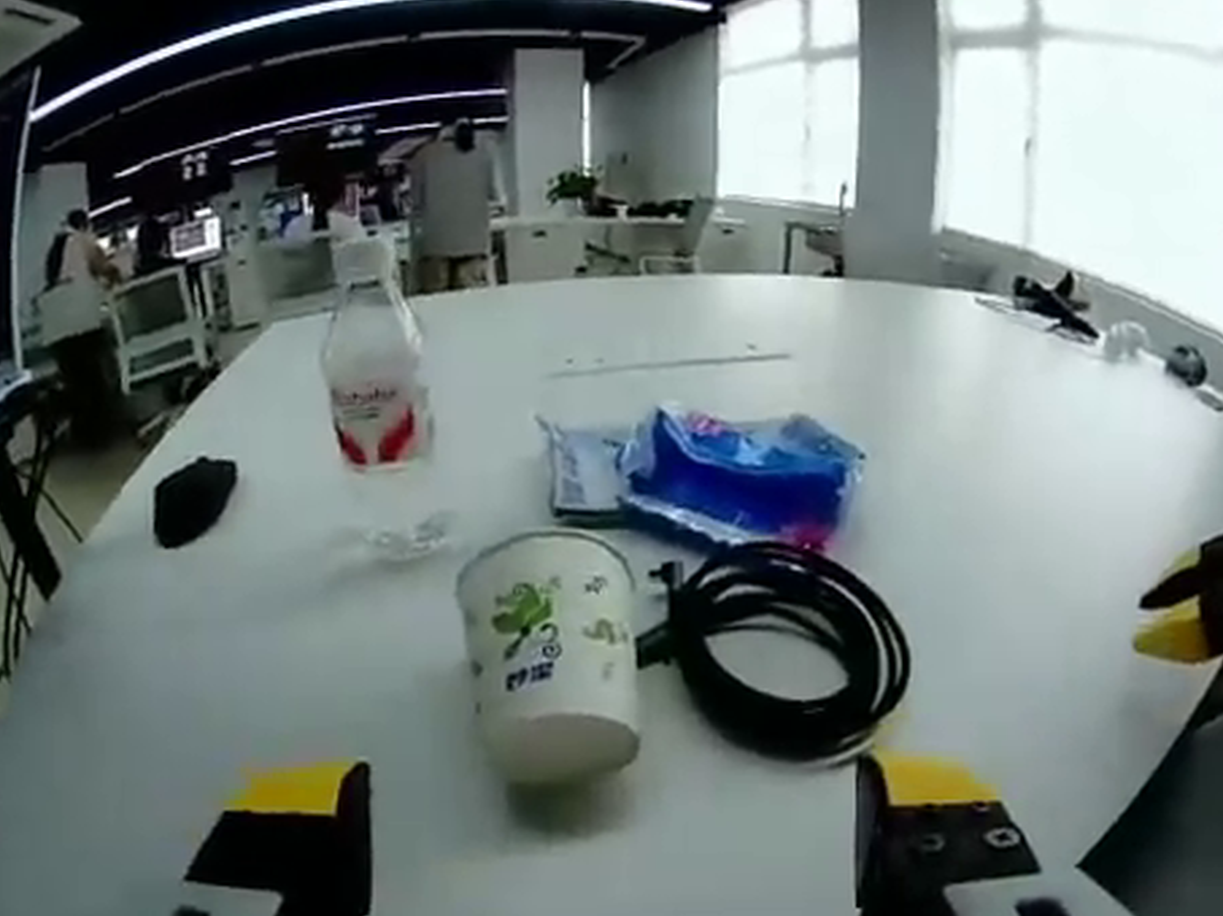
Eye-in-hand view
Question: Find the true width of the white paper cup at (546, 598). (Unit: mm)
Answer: 56

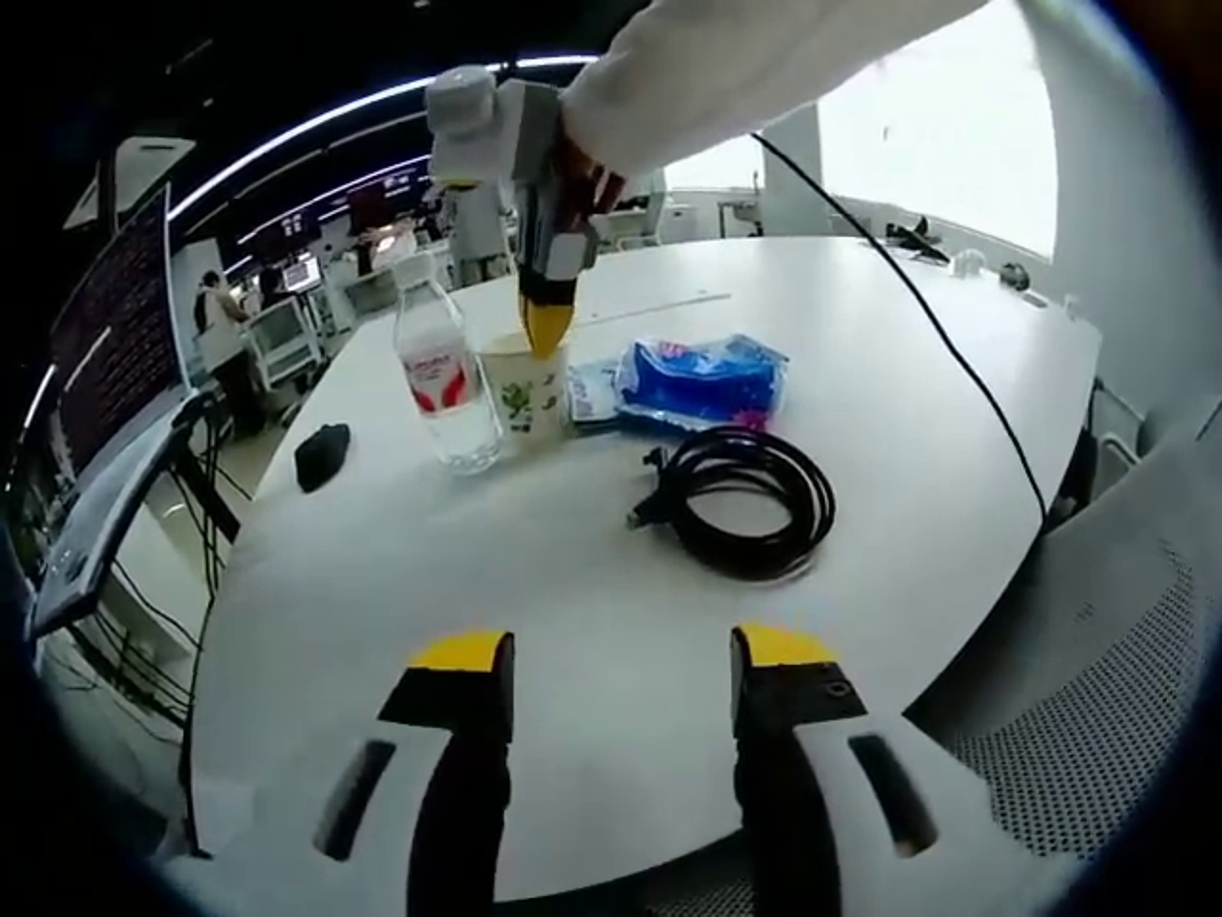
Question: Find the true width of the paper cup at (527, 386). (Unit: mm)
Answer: 58

